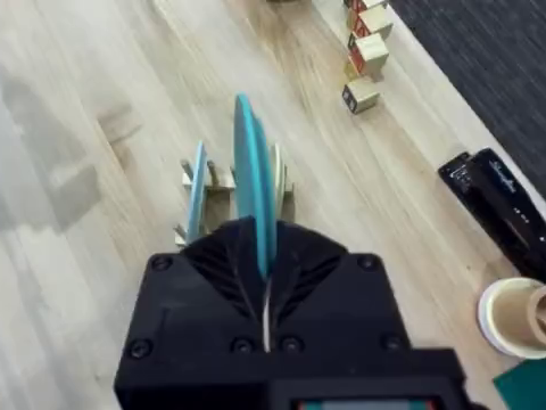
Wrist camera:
Prompt: How much more remote from the camera is the spot at (481, 21) than the spot at (132, 115)?
A: 45.3 cm B: 29.8 cm C: 69.0 cm D: 104.9 cm
Response: D

Prompt: The spot at (71, 186) or the spot at (471, 18), farther from camera?
A: the spot at (71, 186) B: the spot at (471, 18)
Response: B

Prompt: If I'm looking through this camera, how far away is the spot at (243, 33)?
A: 254.3 cm B: 54.0 cm C: 117.2 cm
Response: B

